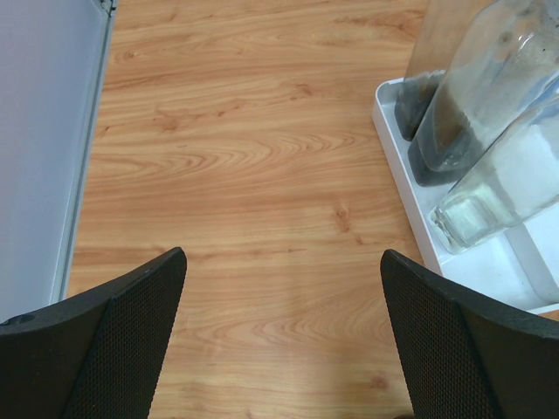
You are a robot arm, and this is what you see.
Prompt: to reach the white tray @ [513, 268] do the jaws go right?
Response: yep

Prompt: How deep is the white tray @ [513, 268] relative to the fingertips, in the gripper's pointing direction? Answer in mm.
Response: 99

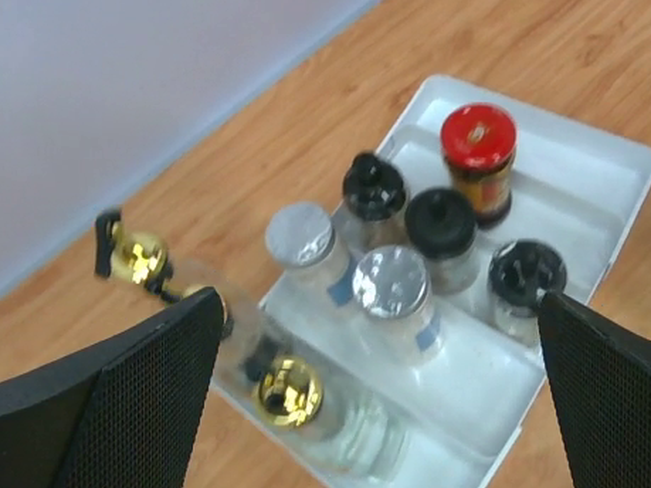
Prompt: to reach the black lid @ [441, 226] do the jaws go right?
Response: yep

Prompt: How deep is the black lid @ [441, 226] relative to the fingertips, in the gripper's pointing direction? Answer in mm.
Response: 230

